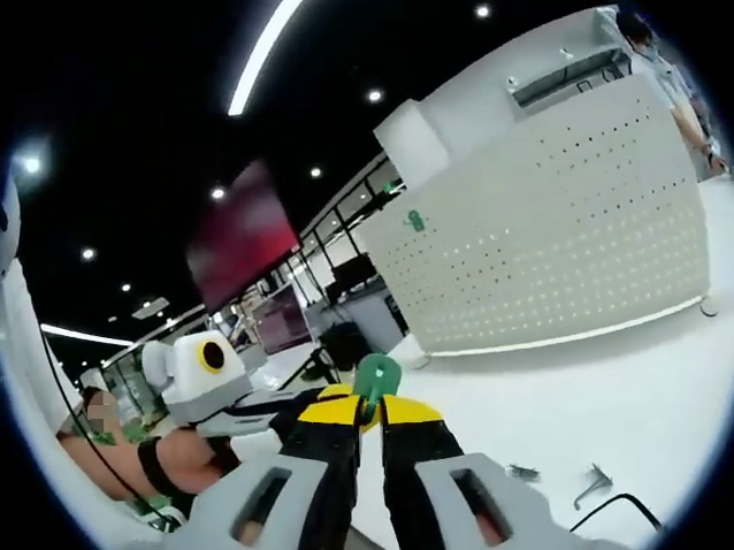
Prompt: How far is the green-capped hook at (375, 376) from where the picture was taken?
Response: 0.12 m

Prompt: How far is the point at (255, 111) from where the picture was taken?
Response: 2.08 m

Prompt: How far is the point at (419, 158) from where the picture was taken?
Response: 2.58 m

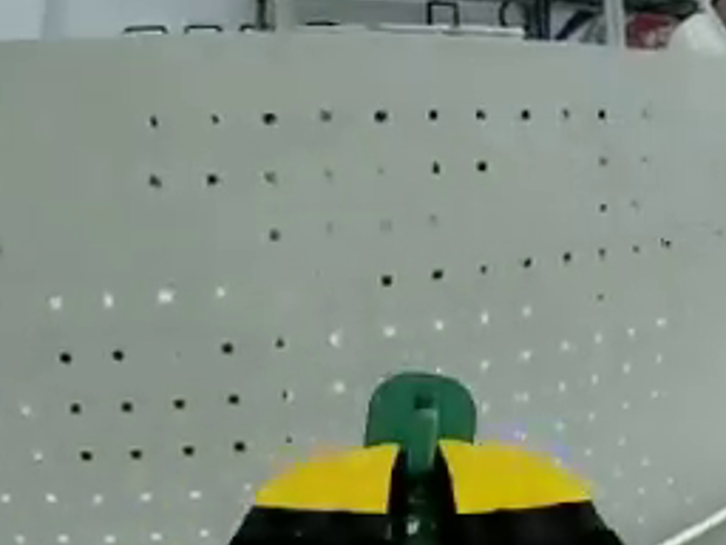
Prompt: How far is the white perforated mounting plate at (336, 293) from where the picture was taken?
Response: 0.28 m

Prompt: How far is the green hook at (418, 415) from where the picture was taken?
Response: 0.13 m

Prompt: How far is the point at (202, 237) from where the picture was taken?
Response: 0.26 m

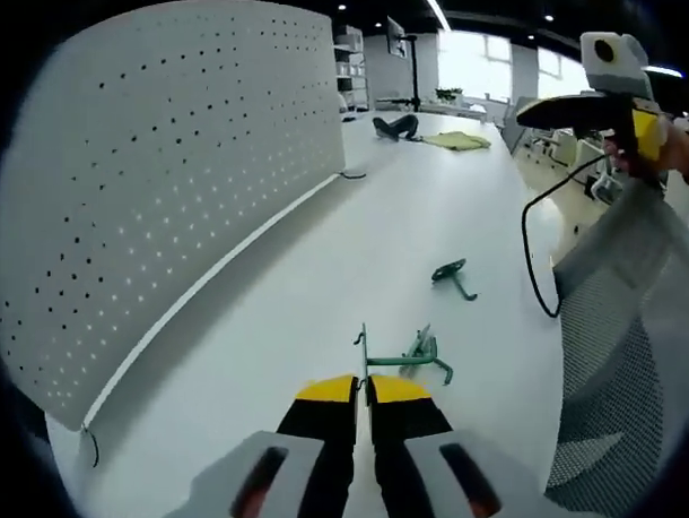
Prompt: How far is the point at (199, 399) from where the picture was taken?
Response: 0.16 m

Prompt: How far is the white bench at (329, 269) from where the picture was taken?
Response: 0.28 m

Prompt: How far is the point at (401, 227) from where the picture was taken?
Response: 0.33 m

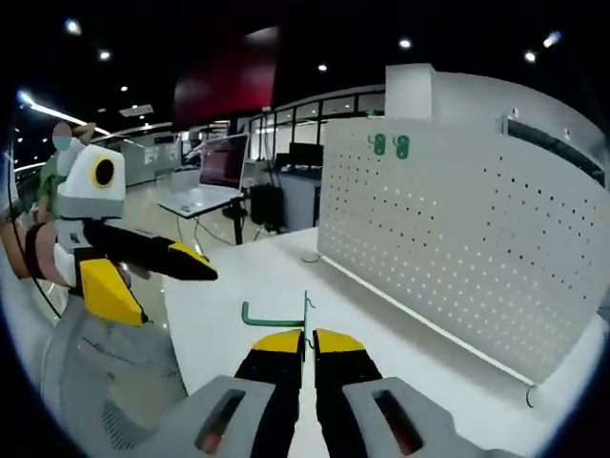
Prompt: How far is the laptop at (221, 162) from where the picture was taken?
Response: 0.78 m

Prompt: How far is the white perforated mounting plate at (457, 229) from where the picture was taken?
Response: 0.26 m

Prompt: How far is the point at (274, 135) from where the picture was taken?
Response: 5.28 m

